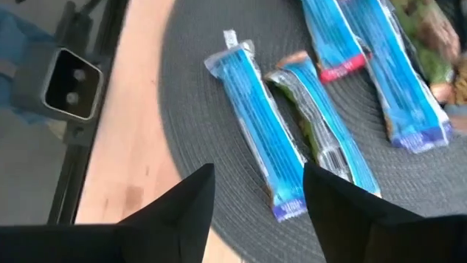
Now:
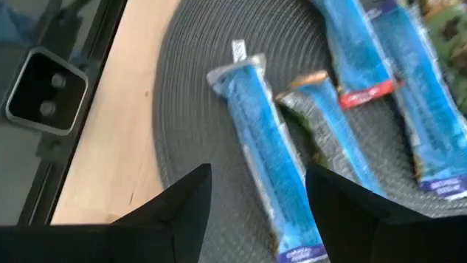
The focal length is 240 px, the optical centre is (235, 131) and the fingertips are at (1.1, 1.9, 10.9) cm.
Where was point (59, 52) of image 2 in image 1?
[76, 50]
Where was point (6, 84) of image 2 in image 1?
[41, 78]
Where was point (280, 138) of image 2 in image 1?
[270, 110]
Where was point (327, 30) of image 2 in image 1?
[305, 15]
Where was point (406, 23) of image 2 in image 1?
[373, 4]
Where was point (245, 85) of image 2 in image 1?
[237, 67]
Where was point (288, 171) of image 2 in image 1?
[277, 136]
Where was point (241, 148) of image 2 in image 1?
[237, 121]
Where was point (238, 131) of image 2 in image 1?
[234, 106]
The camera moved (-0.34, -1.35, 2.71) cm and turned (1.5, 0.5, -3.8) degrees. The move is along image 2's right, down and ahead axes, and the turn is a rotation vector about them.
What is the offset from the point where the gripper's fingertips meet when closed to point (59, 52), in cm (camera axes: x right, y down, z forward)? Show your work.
Match in image 1: (76, 50)
Lens distortion: small
With the camera's turn undone = (76, 50) rotated by (-1.5, -0.5, 3.8) degrees = (80, 46)
Parallax in x = 80 - 59 = 21 px
Pixels from centre = 80 - 235 = -155 px
Depth = (focal length · move right - pixels from centre · move ahead) / parallax = (240 · (-0.34) - (-155) · 2.71) / 21 = (-81.6 - (-420.05)) / 21 = 338.45 / 21 = 16.1 cm
Right of the camera ≈ -12.0 cm
Down from the camera ≈ -5.4 cm
Offset = (right, down, depth) - fingertips = (-12.0, -5.4, 16.1) - (1.1, 1.9, 10.9) = (-13.1, -7.3, 5.2) cm
Between the fingers? no
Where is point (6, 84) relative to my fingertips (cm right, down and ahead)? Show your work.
Match in image 1: (41, 78)
Lens distortion: small
With the camera's turn undone = (41, 78) rotated by (-1.5, -0.5, 3.8) degrees = (42, 71)
Parallax in x = 42 - 6 = 36 px
Pixels from centre = 42 - 235 = -193 px
Depth = (focal length · move right - pixels from centre · move ahead) / parallax = (240 · (-0.34) - (-193) · 2.71) / 36 = (-81.6 - (-523.03)) / 36 = 441.43 / 36 = 12.3 cm
Right of the camera ≈ -11.9 cm
Down from the camera ≈ -2.4 cm
Offset = (right, down, depth) - fingertips = (-11.9, -2.4, 12.3) - (1.1, 1.9, 10.9) = (-13.0, -4.3, 1.4) cm
Between the fingers? no
